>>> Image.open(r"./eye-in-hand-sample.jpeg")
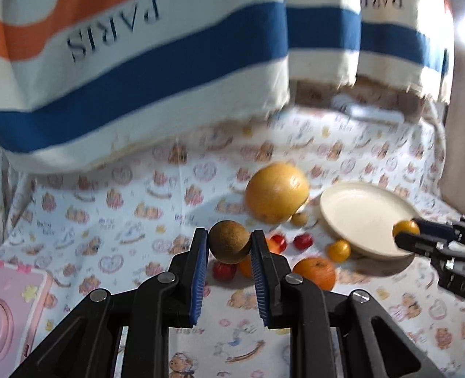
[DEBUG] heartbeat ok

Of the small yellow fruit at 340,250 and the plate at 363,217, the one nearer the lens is the small yellow fruit.
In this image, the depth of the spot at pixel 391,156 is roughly 40 cm.
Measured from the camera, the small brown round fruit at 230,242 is 11 cm away.
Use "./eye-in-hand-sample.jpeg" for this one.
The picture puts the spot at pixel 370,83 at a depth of 45 cm.
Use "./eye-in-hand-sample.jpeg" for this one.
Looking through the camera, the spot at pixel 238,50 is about 19 cm away.
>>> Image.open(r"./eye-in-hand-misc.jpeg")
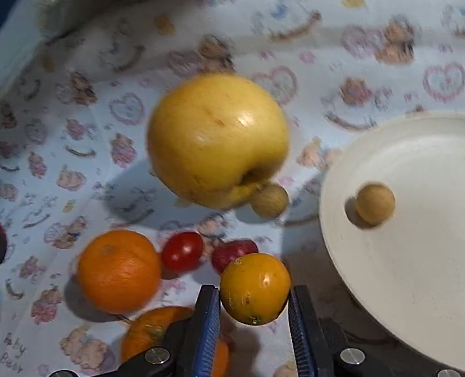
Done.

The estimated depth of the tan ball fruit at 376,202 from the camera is 17 cm.
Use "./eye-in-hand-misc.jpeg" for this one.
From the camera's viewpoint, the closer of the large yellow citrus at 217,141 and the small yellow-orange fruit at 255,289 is the small yellow-orange fruit.
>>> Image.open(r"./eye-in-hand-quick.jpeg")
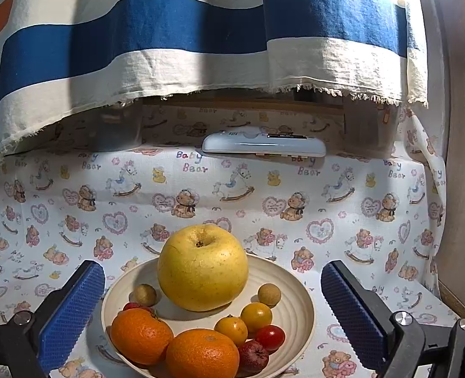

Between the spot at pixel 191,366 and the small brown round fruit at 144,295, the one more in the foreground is the spot at pixel 191,366.
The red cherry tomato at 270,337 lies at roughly 18 cm from the camera.
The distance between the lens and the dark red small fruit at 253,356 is 16 cm.
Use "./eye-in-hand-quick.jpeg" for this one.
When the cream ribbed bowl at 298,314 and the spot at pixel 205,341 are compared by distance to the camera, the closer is the spot at pixel 205,341.
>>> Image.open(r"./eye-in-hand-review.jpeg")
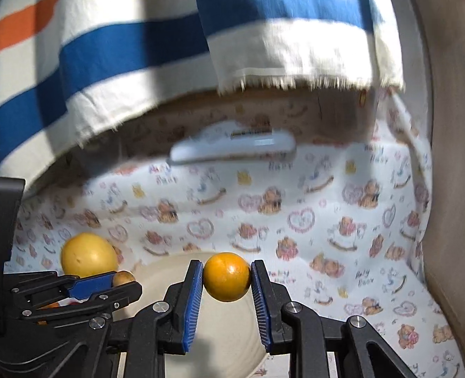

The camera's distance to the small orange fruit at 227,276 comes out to 11 cm.
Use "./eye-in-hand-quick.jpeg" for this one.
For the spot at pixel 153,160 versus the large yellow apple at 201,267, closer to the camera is the large yellow apple at 201,267.
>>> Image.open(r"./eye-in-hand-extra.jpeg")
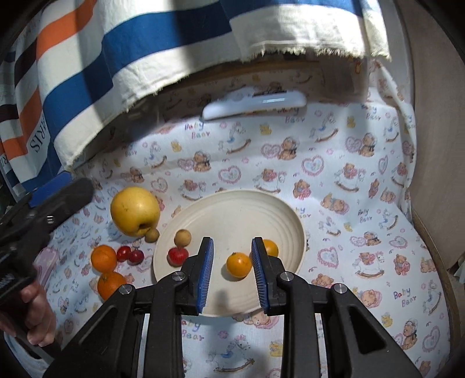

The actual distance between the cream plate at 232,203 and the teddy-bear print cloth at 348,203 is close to 19 cm.
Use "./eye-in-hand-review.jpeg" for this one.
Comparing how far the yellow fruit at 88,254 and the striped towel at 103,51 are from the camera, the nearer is the striped towel.
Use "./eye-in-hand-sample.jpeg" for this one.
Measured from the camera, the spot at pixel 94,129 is 23 cm away.
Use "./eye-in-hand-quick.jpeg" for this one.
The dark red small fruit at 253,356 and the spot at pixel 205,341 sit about 4 cm from each other.
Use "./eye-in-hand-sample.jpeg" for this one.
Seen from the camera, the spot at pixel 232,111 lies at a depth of 22 cm.
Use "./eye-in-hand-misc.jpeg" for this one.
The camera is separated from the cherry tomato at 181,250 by 18 cm.
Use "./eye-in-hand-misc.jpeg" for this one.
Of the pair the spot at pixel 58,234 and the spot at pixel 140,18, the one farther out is the spot at pixel 58,234.
